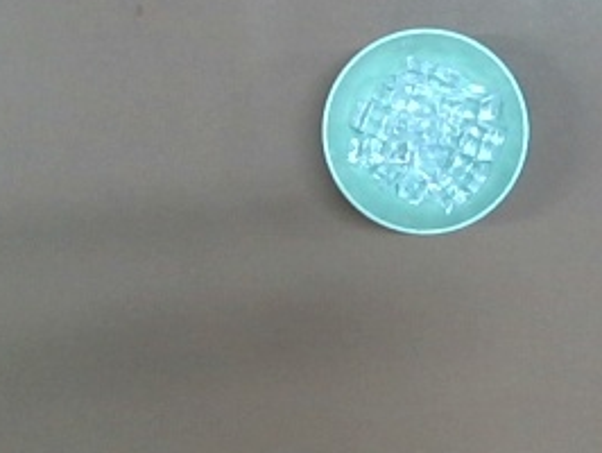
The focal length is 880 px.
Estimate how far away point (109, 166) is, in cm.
62.5
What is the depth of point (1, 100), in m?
0.618
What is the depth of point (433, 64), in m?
0.594
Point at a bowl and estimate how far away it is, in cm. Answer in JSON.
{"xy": [446, 50], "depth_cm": 58.8}
